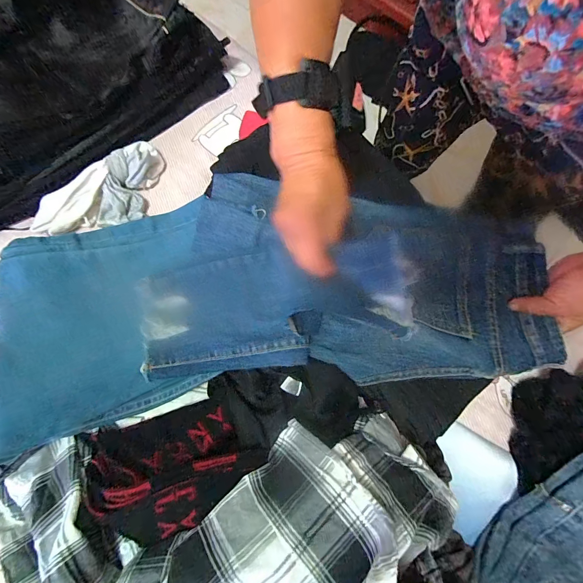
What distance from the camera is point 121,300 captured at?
42.8 centimetres

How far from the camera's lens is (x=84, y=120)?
467mm

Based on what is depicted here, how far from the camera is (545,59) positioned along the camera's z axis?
20.7cm

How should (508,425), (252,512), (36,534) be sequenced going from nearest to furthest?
(252,512) → (36,534) → (508,425)

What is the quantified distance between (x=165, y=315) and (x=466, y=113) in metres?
0.528

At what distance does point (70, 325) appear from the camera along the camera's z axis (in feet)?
1.341

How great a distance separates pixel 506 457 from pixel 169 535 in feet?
1.337

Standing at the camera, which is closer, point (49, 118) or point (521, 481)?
point (521, 481)

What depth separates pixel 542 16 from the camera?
189 mm

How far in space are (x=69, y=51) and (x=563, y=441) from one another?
0.891 m

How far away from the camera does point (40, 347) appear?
1.276ft

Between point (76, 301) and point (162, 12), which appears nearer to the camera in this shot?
point (76, 301)

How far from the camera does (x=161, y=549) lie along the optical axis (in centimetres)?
30.7

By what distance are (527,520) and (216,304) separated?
449 mm

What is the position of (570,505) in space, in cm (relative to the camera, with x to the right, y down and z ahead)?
(31.0, 23.8, 35.8)

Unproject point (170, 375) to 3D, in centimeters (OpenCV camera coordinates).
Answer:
(-15.1, 10.5, 40.4)

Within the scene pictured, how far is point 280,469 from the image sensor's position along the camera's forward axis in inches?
11.72

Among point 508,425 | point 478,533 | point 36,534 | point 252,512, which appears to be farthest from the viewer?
point 508,425

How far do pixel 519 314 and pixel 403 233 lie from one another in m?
0.188

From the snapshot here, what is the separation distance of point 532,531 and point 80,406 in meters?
0.536

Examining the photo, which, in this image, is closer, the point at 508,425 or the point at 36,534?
the point at 36,534

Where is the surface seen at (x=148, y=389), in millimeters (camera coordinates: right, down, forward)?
(-179, 123, 403)

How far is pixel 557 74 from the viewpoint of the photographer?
0.213 metres
